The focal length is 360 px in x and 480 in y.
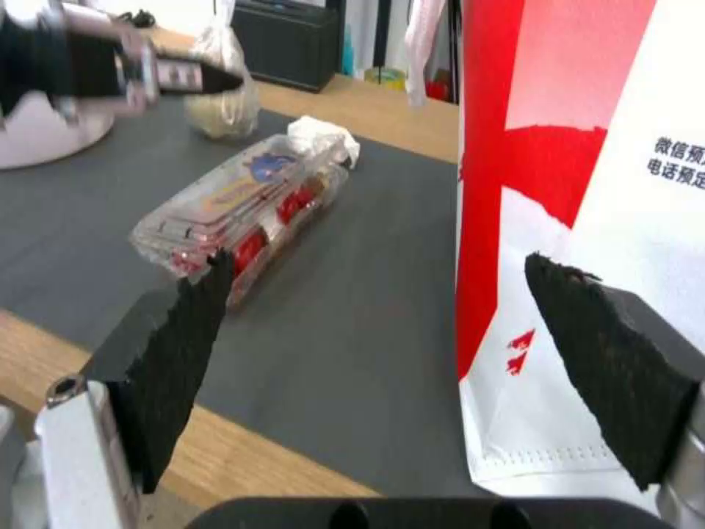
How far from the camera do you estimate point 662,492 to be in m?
0.077

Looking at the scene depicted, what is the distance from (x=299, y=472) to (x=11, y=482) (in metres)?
0.166

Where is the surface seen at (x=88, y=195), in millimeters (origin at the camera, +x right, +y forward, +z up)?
(-270, 358, 52)

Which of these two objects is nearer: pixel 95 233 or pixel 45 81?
pixel 45 81

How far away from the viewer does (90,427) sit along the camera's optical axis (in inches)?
2.45

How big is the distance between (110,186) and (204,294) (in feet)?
1.156

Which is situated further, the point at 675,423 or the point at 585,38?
the point at 585,38

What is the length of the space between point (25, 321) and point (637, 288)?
14.75 inches

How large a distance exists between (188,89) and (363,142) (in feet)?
1.065

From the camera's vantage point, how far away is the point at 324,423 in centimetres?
23.5

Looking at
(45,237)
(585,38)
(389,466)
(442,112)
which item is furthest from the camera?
(442,112)

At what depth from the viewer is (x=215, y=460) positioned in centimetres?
21.1

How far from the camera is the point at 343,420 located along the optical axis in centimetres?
23.8

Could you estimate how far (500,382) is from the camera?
0.627 feet

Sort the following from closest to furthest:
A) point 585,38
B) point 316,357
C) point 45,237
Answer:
point 585,38 < point 316,357 < point 45,237

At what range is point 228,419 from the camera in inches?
8.99

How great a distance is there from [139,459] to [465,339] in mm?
187

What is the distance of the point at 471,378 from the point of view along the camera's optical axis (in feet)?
0.713

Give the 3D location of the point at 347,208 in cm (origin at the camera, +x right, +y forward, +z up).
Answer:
(-0.7, 40.7, 4.8)

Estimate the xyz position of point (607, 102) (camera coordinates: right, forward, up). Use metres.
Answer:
(0.100, 0.139, 0.048)

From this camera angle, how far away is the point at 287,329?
0.928ft

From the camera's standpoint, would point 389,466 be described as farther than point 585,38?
Yes

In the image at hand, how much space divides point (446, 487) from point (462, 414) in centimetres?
4.6
